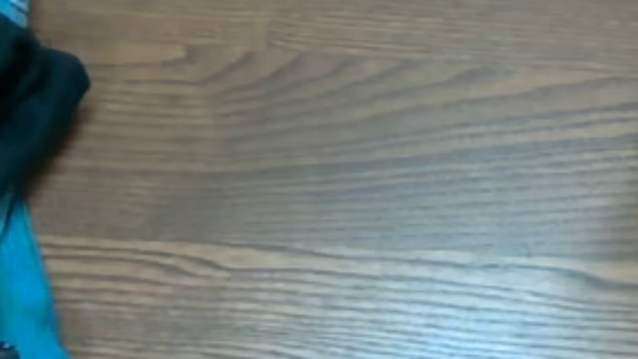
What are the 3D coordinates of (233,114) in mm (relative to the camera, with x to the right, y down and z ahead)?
(-48, -38, 415)

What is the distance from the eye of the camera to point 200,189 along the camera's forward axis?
1.299 ft

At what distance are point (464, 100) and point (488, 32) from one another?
5.4cm

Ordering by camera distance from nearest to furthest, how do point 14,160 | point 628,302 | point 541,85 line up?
point 14,160 < point 628,302 < point 541,85

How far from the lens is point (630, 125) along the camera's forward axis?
16.33 inches

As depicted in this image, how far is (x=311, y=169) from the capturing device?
0.401 m

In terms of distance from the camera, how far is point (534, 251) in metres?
0.383

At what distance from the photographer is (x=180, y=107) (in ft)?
1.366

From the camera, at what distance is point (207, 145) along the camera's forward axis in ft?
1.333

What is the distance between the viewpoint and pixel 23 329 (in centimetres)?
34.3

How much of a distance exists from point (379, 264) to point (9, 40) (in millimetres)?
207

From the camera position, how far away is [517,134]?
0.411 metres

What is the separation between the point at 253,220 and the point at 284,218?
1.6cm

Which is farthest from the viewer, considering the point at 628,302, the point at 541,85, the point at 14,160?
the point at 541,85

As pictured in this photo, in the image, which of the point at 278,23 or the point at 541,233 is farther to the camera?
the point at 278,23

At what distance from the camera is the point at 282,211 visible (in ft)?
1.282

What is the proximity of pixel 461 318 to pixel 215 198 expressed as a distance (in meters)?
0.144

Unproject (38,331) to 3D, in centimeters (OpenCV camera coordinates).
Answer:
(-12.7, 6.8, 34.2)

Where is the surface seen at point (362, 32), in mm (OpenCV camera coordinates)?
(27, -91, 439)

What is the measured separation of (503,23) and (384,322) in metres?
0.205

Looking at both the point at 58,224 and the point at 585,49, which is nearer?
the point at 58,224

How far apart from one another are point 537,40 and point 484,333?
0.188 m

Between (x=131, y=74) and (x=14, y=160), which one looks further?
(x=131, y=74)
